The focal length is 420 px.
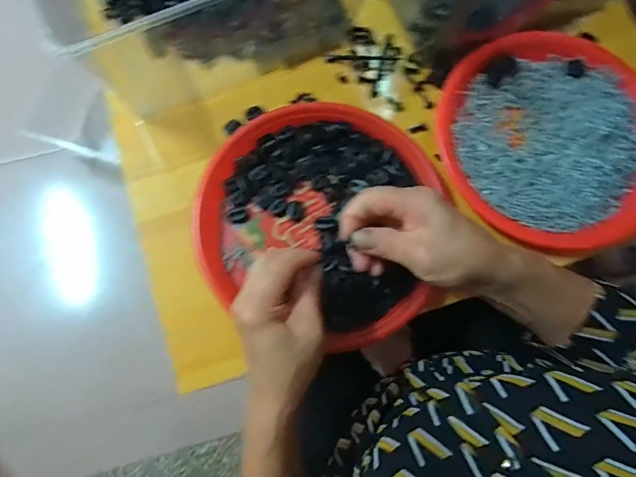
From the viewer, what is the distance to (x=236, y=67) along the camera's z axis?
17.89 inches

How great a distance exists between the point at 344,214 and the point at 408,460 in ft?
0.56

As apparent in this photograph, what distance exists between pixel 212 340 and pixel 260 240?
10.7 cm

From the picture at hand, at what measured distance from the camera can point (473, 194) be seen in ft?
1.39

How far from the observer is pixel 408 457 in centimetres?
27.4

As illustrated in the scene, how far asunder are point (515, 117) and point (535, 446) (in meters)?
0.34

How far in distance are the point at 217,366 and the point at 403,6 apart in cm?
44.0

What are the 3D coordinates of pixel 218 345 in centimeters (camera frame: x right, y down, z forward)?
(-9.1, 9.7, 37.6)

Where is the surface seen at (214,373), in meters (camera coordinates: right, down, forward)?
(-0.094, 0.121, 0.372)

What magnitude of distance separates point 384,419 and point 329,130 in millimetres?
278

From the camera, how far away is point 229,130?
44.3 centimetres

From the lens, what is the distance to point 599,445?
0.793ft

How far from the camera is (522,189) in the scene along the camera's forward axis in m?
0.44

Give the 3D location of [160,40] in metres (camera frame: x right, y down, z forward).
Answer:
(-0.171, -0.214, 0.442)

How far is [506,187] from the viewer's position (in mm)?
439

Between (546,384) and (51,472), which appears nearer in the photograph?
(546,384)

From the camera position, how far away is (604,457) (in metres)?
0.24

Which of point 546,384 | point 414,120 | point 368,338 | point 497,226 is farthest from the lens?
point 414,120

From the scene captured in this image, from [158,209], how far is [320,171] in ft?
0.56

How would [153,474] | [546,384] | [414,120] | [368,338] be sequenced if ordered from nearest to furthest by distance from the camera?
[546,384], [368,338], [414,120], [153,474]

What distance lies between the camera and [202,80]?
45.1 cm

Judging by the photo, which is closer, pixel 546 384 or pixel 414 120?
pixel 546 384
